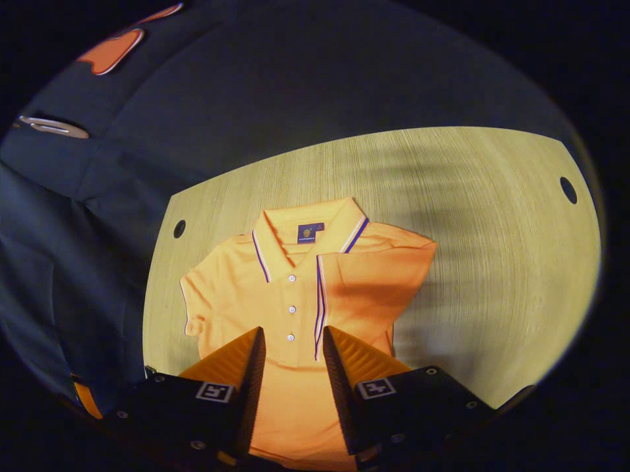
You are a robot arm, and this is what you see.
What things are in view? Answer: Polo shirt, wooden tabletop, gripper jaws, dark cloth
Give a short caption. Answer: A robot gripper reaches over an orange polo shirt with one sleeve folded across its front.
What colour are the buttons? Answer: White
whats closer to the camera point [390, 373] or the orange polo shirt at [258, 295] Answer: Pretty sure it's point [390, 373].
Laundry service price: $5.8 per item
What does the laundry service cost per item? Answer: The laundry service costs $5.8 per item.
